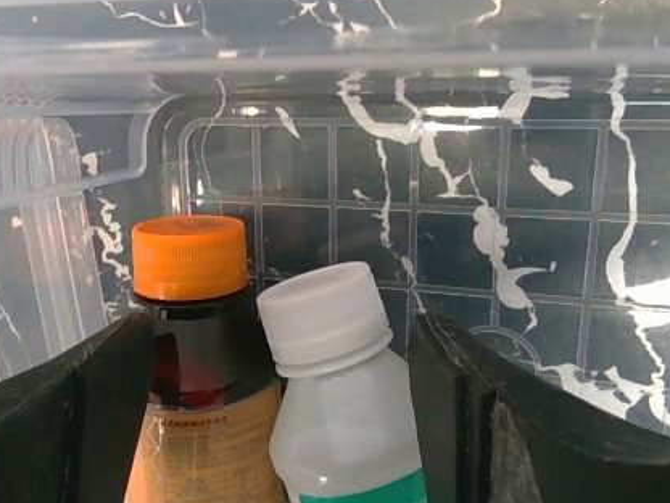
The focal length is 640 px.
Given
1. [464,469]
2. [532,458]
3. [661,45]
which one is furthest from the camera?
[661,45]

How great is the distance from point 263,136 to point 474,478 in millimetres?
110

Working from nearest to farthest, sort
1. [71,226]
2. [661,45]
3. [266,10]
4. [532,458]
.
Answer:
[532,458] < [661,45] < [266,10] < [71,226]

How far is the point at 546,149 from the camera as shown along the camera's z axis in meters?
0.154

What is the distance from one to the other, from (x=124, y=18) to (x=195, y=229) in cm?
7.2

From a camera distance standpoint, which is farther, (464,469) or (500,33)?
(500,33)

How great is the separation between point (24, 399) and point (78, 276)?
4.86 inches

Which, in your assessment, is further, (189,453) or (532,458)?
(189,453)

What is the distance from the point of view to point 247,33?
169 millimetres

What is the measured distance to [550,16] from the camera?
0.148m

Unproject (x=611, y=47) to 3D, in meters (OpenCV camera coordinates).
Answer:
(0.063, -0.046, 0.145)

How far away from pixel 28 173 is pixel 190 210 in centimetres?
5.9

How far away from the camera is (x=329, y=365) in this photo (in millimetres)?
145

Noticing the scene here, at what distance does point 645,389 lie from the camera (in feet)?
0.527

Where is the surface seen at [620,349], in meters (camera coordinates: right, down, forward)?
(0.072, 0.024, 0.160)

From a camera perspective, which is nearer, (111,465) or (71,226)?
(111,465)

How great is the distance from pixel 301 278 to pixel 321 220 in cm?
2.5

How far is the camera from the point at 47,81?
18.8cm

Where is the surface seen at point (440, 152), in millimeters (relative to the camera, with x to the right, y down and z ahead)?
(27, -25, 162)

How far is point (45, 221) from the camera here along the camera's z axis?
202 millimetres

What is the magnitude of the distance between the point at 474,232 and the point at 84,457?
0.106 meters

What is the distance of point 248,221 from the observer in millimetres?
182

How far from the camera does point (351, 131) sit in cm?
16.7
